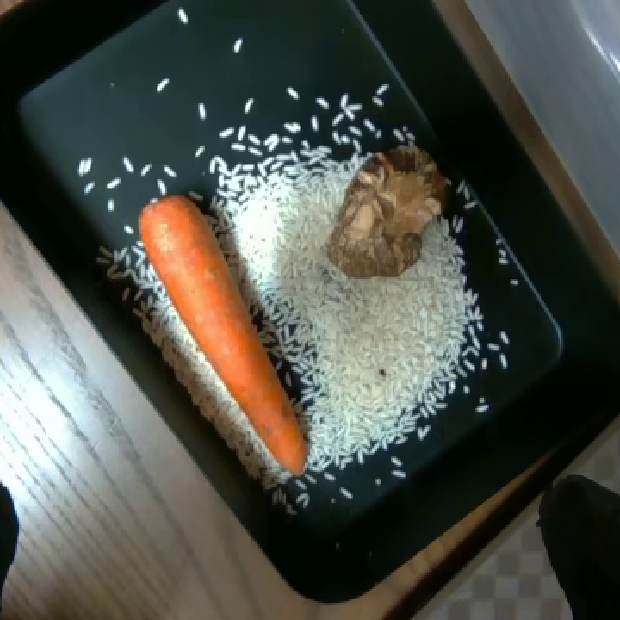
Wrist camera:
What is the fingertip distance to the black tray at 45,88? Answer in a sentence. The straight-line distance between the gripper tips and the black tray at 45,88 is 224 millimetres.
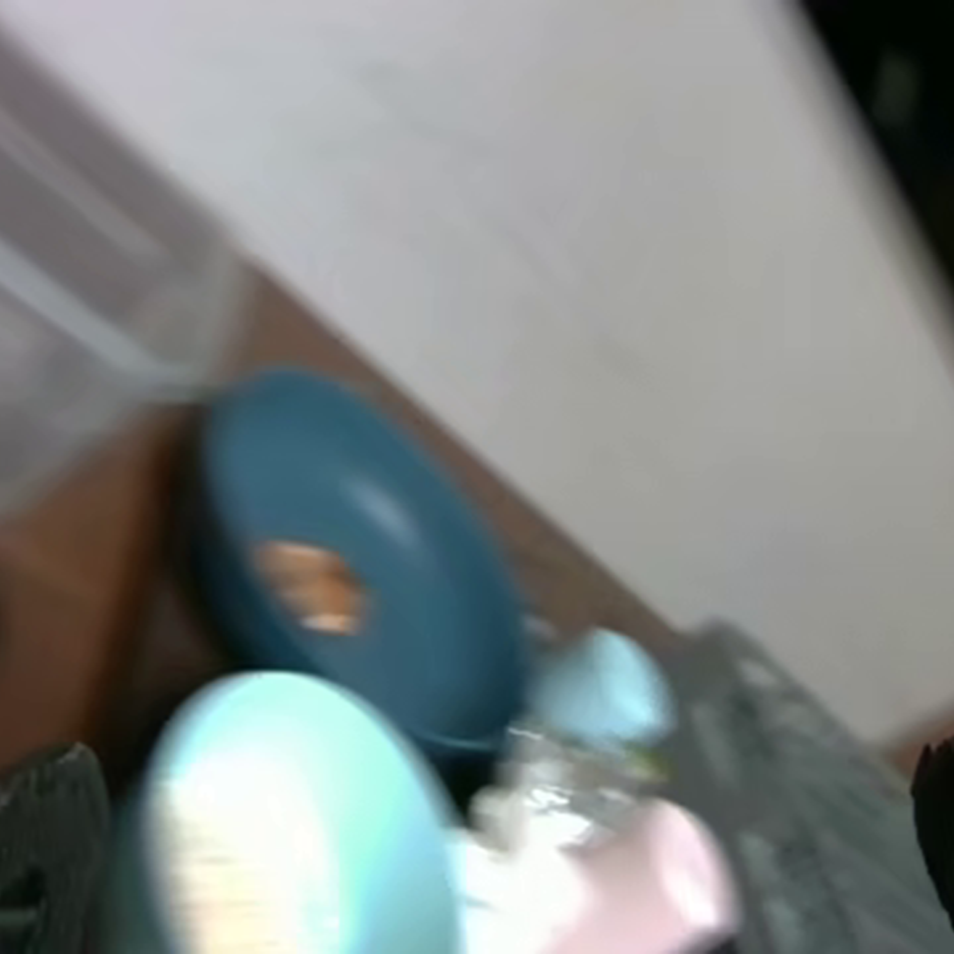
What is the fingertip distance to the large dark blue bowl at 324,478? Answer in a sentence. The straight-line distance between the gripper tips and the large dark blue bowl is 366 millimetres.
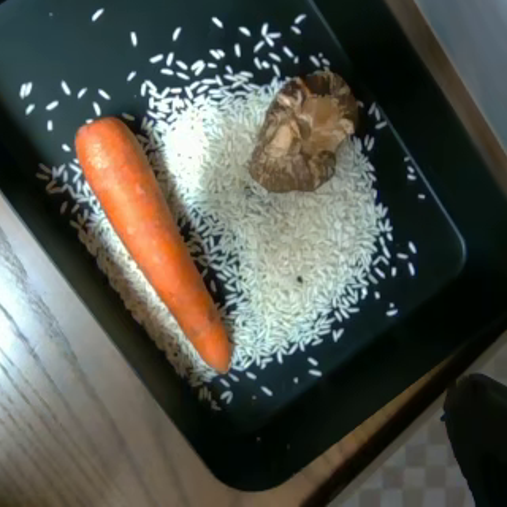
What is the fingertip distance to the carrot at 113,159? Answer in a sentence. The straight-line distance between the gripper tips and the carrot is 151 millimetres.
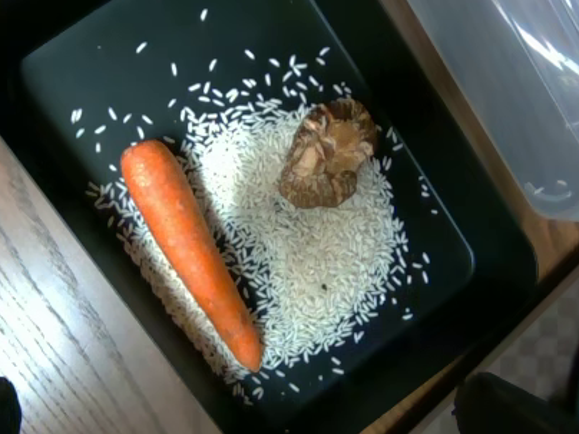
What is the fingertip distance to the black tray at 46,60? Answer in a sentence. The straight-line distance between the gripper tips and the black tray is 220 millimetres.
